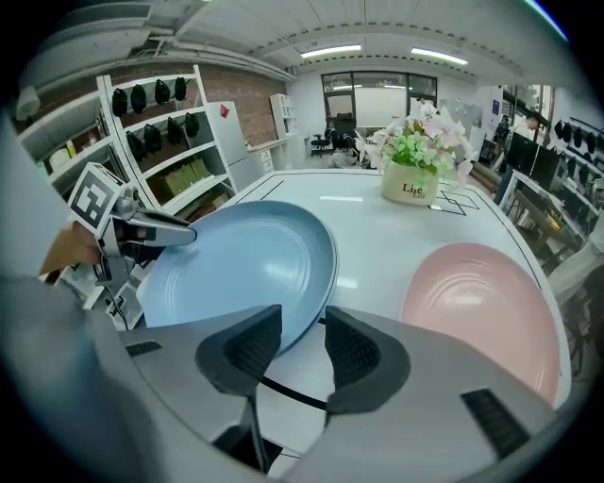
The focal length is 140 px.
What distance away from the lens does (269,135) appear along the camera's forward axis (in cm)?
323.6

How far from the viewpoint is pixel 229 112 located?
1.43 m

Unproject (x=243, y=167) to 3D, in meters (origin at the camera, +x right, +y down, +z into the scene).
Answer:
(-0.885, -1.042, 1.930)

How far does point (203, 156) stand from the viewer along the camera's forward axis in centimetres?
154.0

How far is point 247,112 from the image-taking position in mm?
2403

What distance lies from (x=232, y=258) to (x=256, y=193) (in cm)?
29.3

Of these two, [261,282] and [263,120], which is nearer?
[261,282]

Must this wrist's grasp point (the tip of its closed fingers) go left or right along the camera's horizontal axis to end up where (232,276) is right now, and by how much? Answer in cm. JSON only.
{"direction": "left", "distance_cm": 7.9}

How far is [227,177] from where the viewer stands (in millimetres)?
1670

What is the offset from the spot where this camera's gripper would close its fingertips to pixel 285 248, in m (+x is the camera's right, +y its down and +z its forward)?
(-0.013, -0.040, 0.055)

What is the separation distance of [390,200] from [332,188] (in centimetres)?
15.0

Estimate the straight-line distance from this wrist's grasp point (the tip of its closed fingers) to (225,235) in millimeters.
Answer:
149

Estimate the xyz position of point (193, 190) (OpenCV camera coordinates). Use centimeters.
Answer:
(-122.5, -52.9, 133.9)

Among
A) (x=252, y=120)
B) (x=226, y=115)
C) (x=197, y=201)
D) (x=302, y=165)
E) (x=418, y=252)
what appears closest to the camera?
(x=418, y=252)

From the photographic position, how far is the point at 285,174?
516 millimetres

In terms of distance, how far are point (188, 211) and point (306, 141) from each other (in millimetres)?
4092

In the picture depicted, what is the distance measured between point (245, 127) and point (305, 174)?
3144 mm

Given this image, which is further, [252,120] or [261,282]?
[252,120]

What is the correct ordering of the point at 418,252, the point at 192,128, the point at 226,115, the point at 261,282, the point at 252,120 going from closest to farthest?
1. the point at 261,282
2. the point at 418,252
3. the point at 192,128
4. the point at 226,115
5. the point at 252,120

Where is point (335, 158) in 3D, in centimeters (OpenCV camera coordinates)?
(57.1, -141.3, 233.8)

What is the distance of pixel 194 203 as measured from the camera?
176.6 cm

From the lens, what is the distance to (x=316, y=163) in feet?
11.35

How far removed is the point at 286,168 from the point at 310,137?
2112 millimetres

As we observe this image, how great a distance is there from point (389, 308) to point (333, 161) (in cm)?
273.2

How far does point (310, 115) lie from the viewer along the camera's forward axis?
12.608 feet

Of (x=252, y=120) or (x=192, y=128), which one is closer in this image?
(x=192, y=128)
